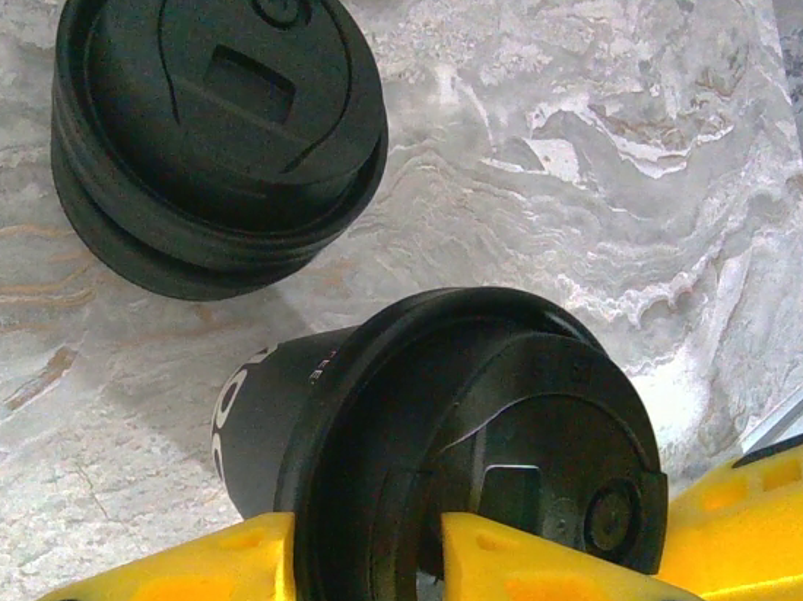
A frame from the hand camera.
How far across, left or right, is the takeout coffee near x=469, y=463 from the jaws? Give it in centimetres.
1.7 centimetres right
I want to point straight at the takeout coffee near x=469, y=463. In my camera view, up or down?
up
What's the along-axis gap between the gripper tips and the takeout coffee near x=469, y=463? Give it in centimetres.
0.9 centimetres
